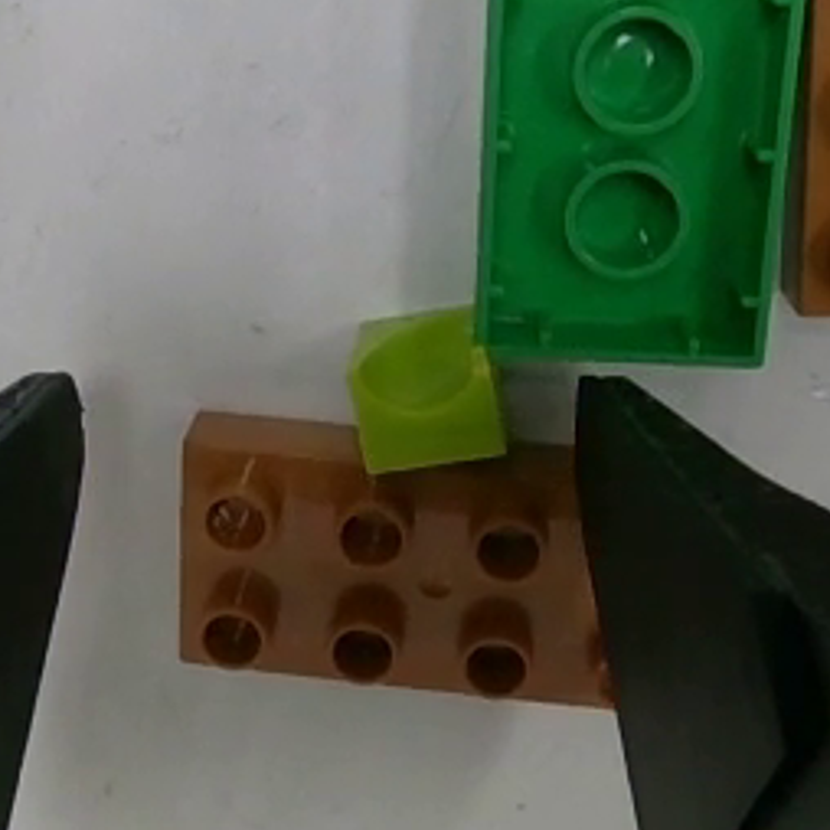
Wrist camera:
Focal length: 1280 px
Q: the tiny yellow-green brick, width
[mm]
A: 16 millimetres or so.
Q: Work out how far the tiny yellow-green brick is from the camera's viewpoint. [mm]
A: Roughly 144 millimetres from the viewpoint.
